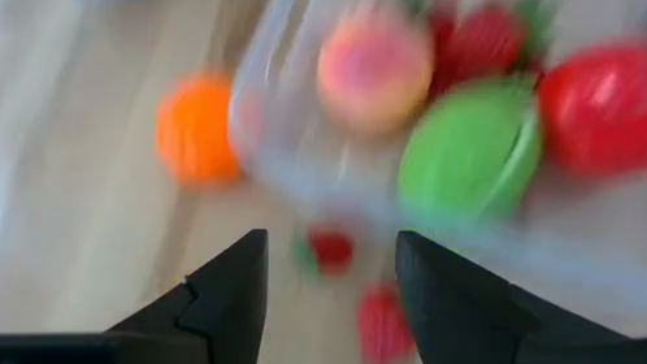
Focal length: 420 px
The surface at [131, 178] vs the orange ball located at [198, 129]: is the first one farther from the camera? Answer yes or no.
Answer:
Yes.
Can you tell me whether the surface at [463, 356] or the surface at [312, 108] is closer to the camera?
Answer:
The surface at [463, 356].
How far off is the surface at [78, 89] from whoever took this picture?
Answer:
244 mm.
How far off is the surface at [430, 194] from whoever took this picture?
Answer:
171 mm.
